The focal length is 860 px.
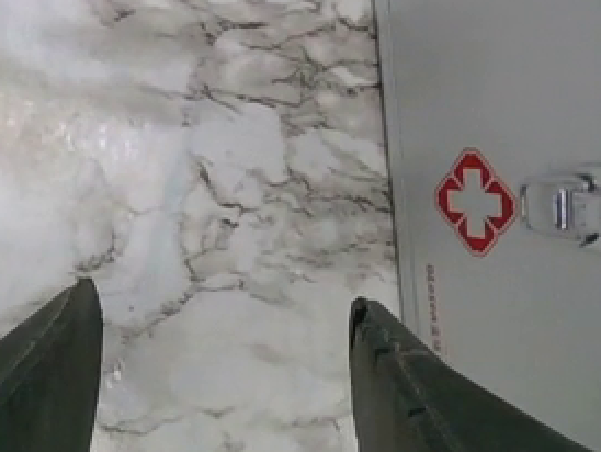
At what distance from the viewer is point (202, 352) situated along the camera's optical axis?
319 millimetres

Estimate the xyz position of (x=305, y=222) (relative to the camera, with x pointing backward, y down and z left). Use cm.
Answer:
(-34.3, -0.1, -0.2)

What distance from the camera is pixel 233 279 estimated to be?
0.325 metres

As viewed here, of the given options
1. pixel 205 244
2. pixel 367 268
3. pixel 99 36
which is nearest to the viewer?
pixel 99 36

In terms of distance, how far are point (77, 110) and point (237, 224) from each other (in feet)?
0.248

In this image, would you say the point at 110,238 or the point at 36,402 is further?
the point at 110,238

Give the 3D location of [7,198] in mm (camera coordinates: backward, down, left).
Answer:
(-270, -9, 94)

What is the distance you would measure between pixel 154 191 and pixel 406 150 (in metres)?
0.110

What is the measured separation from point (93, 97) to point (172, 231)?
5.5cm

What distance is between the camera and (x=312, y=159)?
342 millimetres

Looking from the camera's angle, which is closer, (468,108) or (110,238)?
(110,238)

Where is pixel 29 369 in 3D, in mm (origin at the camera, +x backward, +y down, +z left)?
(-107, 18, 34)

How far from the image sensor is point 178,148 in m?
0.305

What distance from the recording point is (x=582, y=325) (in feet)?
0.956

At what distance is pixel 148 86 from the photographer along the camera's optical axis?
0.972 ft

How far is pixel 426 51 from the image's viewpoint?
337 millimetres

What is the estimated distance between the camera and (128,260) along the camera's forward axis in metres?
0.298

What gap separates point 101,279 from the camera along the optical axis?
0.958ft

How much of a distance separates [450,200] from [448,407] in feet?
0.805

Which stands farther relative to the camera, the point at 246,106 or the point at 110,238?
the point at 246,106

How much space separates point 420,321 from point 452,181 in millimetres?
62

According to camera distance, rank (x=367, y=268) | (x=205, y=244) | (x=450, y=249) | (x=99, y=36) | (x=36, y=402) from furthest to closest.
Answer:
(x=367, y=268) > (x=450, y=249) > (x=205, y=244) > (x=99, y=36) > (x=36, y=402)

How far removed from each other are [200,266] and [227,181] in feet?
0.109
